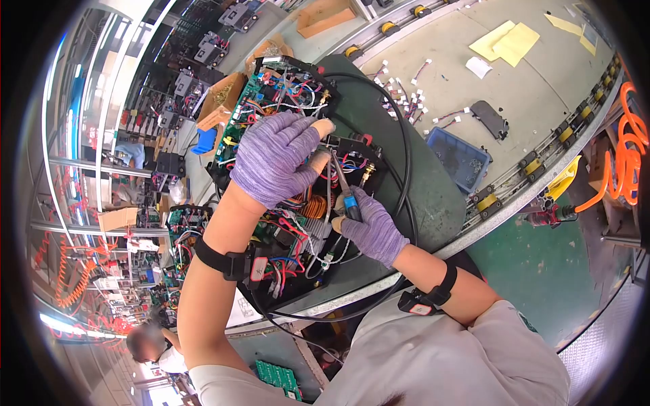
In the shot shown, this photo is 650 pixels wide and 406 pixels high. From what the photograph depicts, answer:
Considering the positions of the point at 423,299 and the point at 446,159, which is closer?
the point at 423,299

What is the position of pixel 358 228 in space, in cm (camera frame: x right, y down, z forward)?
(2.9, 3.4, 27.0)

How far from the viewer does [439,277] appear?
0.265m

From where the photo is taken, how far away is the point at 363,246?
0.883 ft

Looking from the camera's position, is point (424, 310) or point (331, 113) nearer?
point (424, 310)

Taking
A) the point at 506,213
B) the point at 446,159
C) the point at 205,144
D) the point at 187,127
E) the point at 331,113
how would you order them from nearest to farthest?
the point at 506,213, the point at 446,159, the point at 331,113, the point at 205,144, the point at 187,127

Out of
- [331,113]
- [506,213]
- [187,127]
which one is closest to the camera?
[506,213]

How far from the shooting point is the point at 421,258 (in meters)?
0.269

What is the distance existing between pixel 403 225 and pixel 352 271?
0.470 ft

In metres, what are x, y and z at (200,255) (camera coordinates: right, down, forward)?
(-0.167, 0.064, 0.210)

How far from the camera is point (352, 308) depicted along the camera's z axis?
0.519m

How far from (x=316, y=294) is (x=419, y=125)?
1.616 feet

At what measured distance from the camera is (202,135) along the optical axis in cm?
69.1

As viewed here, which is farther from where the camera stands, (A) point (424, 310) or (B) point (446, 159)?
(B) point (446, 159)

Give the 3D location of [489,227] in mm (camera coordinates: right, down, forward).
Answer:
(281, 45, 308)

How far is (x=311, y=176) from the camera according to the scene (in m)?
0.250

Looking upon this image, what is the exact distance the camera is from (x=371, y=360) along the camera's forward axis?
24.4 cm

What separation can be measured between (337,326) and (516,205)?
2.835ft

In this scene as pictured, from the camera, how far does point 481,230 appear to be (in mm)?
314

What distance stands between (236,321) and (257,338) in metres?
0.147

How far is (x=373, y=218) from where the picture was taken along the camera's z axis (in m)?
0.278

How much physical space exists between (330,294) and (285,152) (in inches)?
14.80

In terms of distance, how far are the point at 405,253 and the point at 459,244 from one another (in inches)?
5.81
